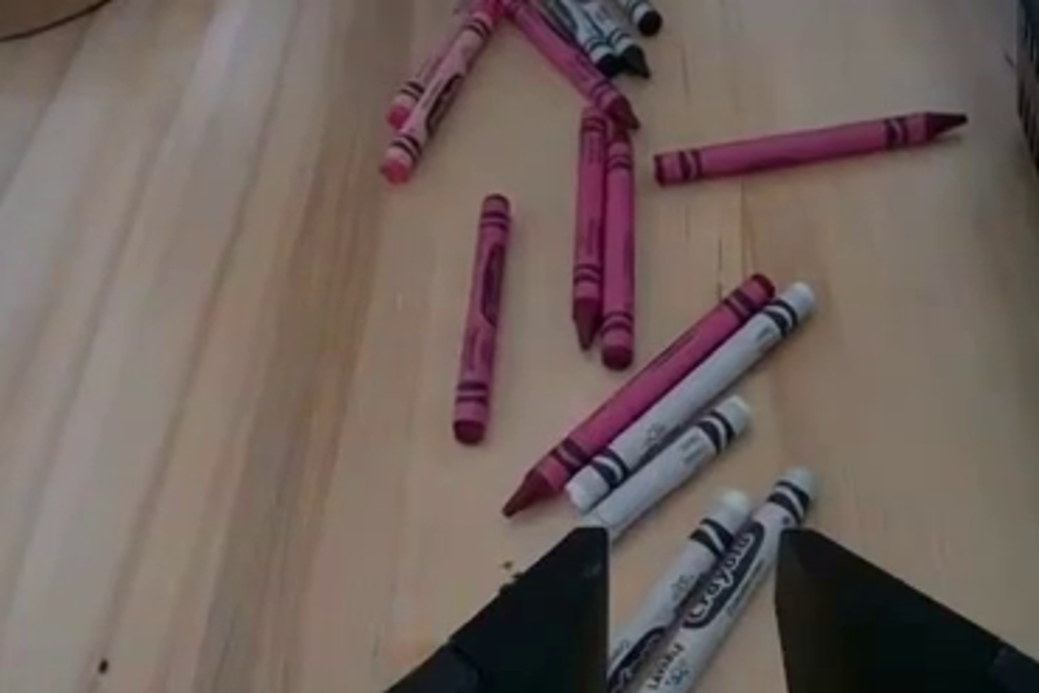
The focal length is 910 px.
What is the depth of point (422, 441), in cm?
23.5
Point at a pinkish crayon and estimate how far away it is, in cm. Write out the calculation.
Location: (908, 130)
Edge pixels: (654, 171), (965, 122)
Apparent span = sqrt((965 - 654)^2 + (171 - 122)^2) = 315 px
True span ≈ 9.2 cm
Depth = focal length * true span / apparent span = 910 * 9.2 / 315 = 26.6 cm
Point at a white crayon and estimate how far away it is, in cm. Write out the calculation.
Location: (784, 312)
Edge pixels: (572, 502), (809, 290)
Apparent span = sqrt((809 - 572)^2 + (502 - 290)^2) = 318 px
True span ≈ 8.3 cm
Depth = focal length * true span / apparent span = 910 * 8.3 / 318 = 23.8 cm
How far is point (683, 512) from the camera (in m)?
0.21
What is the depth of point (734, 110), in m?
0.29
